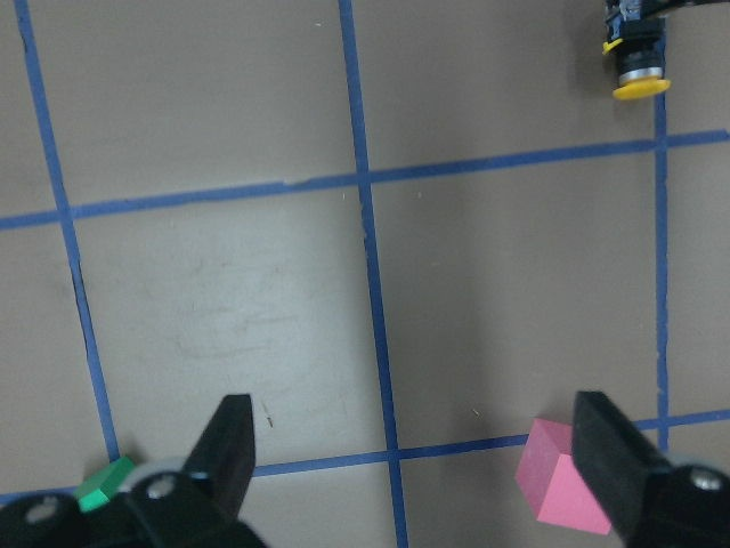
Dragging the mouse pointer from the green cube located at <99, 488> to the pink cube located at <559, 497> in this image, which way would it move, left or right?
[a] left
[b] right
[b] right
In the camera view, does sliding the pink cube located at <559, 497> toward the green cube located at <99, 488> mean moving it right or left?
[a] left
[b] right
[a] left
